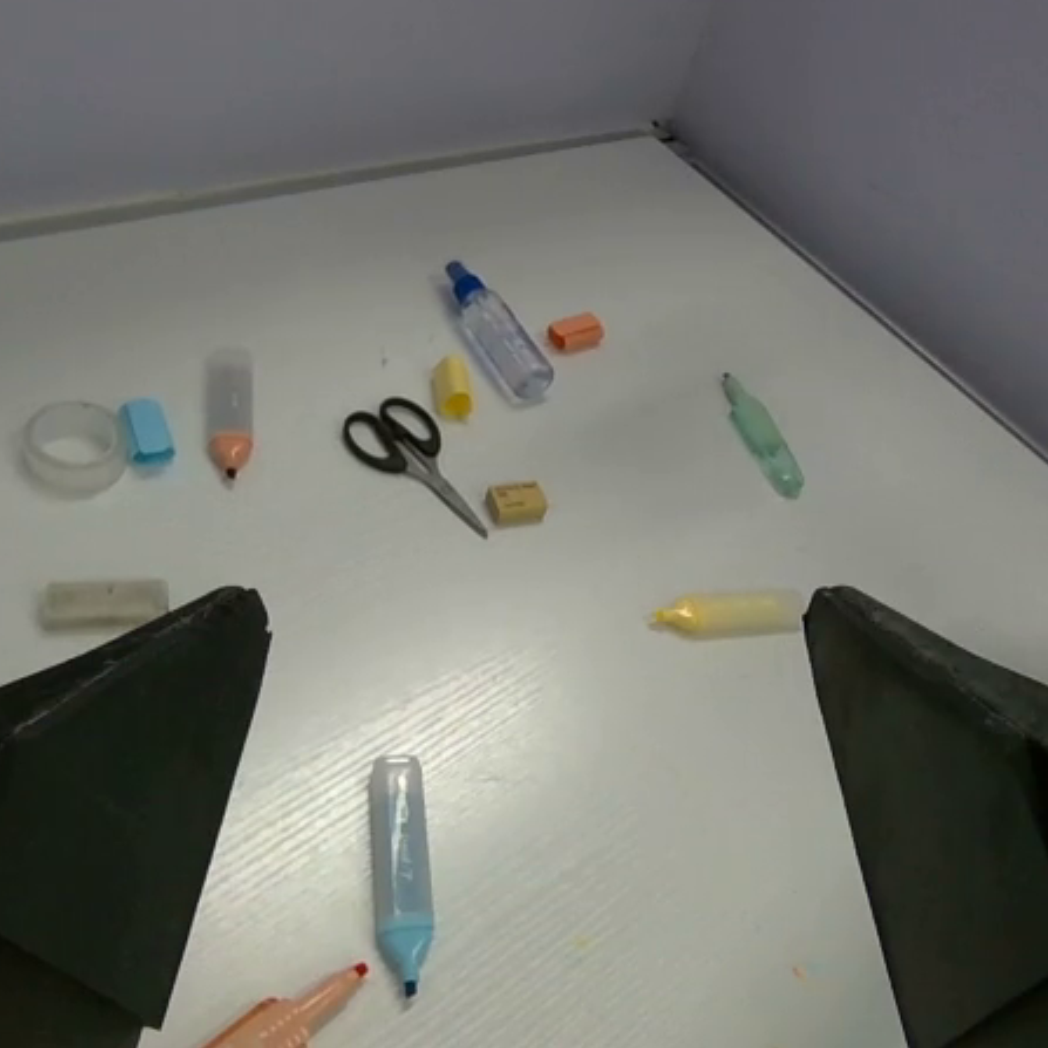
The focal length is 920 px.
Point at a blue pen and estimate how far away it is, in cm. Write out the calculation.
Location: (399, 807)
Edge pixels: (398, 755), (406, 997)
Size in the image = sqrt((406 - 398)**2 + (997 - 755)**2) = 242 px
True size ~ 10.2 cm
Depth = focal length * true size / size in the image = 920 * 10.2 / 242 = 38.8 cm
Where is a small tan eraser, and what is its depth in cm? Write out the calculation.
Location: (519, 502)
Edge pixels: (489, 507), (544, 499)
Size in the image = sqrt((544 - 489)**2 + (507 - 499)**2) = 56 px
True size ~ 3.4 cm
Depth = focal length * true size / size in the image = 920 * 3.4 / 56 = 55.9 cm
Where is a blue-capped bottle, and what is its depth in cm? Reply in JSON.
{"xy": [502, 343], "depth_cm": 62.9}
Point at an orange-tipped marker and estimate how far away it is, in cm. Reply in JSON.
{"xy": [305, 1011], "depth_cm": 35.4}
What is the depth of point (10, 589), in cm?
43.7
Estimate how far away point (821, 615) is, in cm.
14.7
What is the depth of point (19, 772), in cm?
8.5
